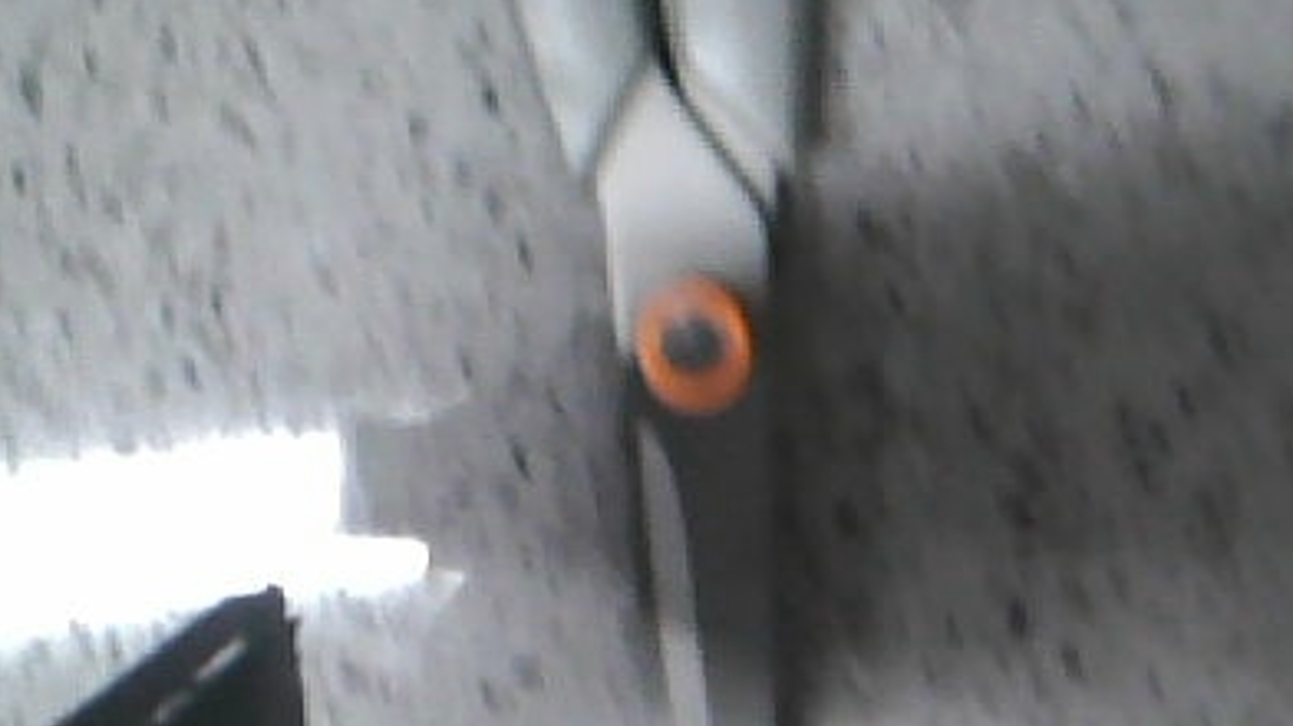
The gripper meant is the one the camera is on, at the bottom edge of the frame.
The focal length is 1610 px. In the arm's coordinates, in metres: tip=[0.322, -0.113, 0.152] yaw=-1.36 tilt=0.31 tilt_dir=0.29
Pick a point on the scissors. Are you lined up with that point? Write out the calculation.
Scissors: pixel (671, 11)
Spot straight below the gripper: (858, 563)
Offset right in the image ≈ -0.016 m
Offset up in the image ≈ 0.055 m
Image right, in the arm's axes = (cos(yaw), sin(yaw)) = (cos(-1.36), sin(-1.36)) = (0.209, -0.978)
Image up, in the arm's axes = (-sin(yaw), cos(yaw)) = (0.978, 0.209)
Move = offset right × image right + offset up × image up = -0.016 × (0.209, -0.978) + 0.055 × (0.978, 0.209) = (0.050, 0.027) m
Target = tip + move = (0.322, -0.113) + (0.050, 0.027) = (0.372, -0.086) m
Distance to move = √(0.050² + 0.027²) = 0.057 m
Lined up (within 0.02 m)? 0.057 ≥ 0.02, so no
